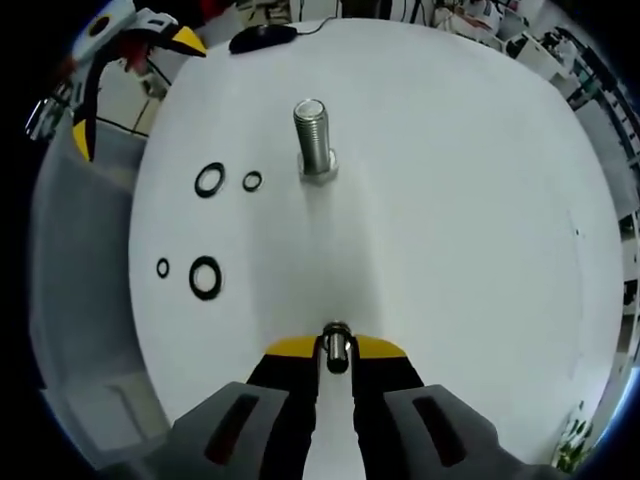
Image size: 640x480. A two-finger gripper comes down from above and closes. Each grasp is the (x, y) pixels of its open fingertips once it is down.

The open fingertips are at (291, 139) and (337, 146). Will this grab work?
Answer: Yes

